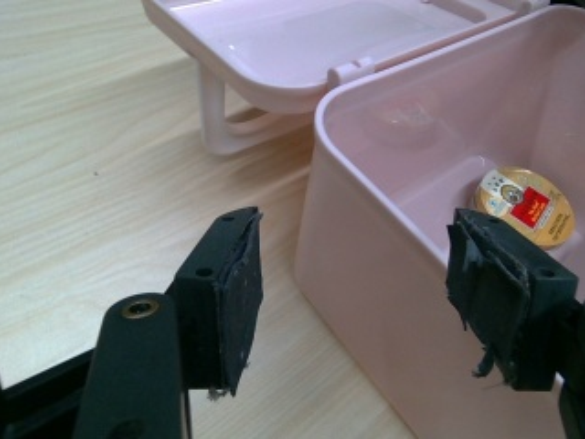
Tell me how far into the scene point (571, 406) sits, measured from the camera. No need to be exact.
I'd estimate 6 centimetres.

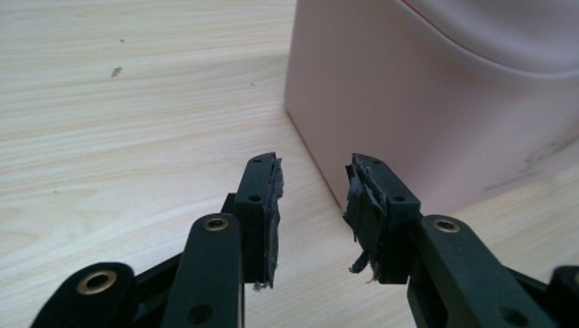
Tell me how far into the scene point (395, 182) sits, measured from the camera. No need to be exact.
I'd estimate 9 centimetres.

